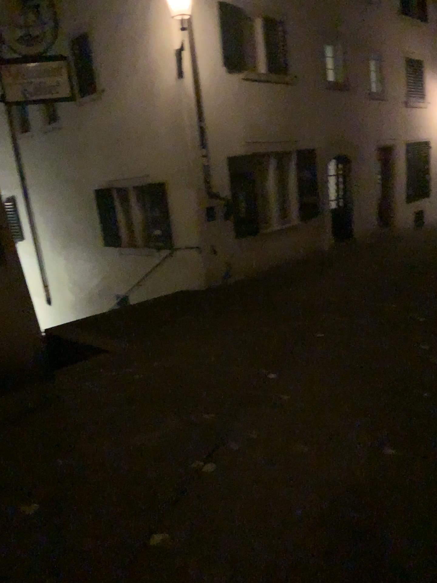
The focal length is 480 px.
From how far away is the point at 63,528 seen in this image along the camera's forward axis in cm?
261

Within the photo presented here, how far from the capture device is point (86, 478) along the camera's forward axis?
311 cm

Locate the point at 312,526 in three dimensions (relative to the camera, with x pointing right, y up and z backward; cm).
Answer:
(48, -123, -246)

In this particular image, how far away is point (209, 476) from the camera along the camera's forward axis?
10.1 feet

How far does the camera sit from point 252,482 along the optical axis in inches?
116

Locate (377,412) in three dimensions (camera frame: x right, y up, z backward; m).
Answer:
(1.25, -0.99, -3.77)

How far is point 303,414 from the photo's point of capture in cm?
390

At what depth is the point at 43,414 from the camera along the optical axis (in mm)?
4215

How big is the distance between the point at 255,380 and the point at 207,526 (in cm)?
229

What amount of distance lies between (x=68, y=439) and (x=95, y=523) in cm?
116

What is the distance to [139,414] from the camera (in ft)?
13.6

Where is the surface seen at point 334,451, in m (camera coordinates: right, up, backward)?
(0.79, -1.11, -3.24)

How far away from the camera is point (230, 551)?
2357 mm

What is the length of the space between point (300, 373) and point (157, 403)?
57.8 inches

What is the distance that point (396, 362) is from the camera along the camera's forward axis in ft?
15.6

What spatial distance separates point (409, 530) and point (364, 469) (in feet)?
2.04
